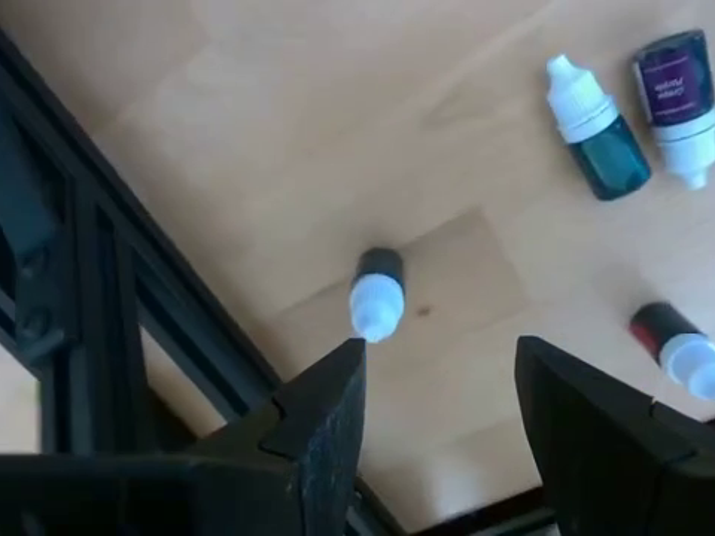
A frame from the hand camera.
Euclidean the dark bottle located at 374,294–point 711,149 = 5.0 inches
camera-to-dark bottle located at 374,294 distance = 6.7 inches
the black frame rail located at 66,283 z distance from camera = 5.7 inches
